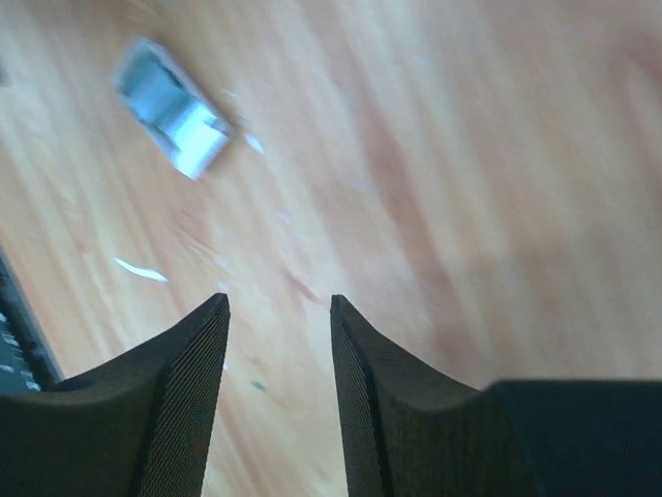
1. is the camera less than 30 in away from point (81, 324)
Yes
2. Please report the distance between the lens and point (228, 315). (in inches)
It's about 5.6 in away.
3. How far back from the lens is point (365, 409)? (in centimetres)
7.3 cm or so.
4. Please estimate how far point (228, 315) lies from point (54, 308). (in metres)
About 0.210 m apart.
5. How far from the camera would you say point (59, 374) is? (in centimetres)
Approximately 30.0 cm.
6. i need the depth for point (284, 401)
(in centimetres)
Somewhere near 24.5 cm.
